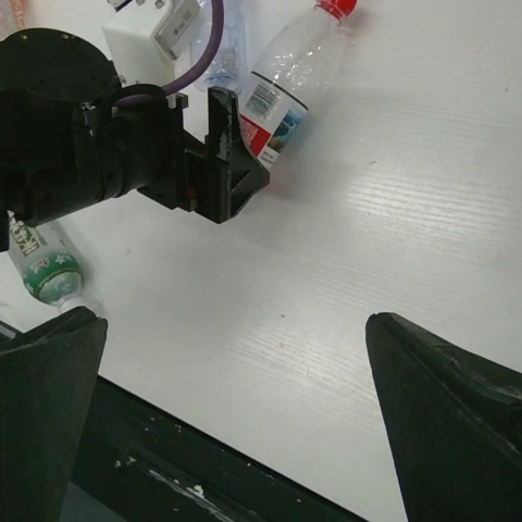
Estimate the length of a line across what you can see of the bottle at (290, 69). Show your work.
True size ≈ 6.7 cm
Edge pixels: (264, 50), (323, 93)
Size in pixels = sqrt((323 - 264)^2 + (93 - 50)^2) = 73 px
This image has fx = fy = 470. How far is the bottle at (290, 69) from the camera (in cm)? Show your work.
Distance from the camera = focal length * true size / size in pixels = 470 * 6.7 / 73 = 43.1 cm
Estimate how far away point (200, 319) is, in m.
0.50
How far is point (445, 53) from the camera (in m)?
0.40
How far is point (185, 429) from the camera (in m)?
0.50
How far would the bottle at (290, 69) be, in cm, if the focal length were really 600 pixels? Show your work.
Distance from the camera = focal length * true size / size in pixels = 600 * 6.7 / 73 = 55.1 cm
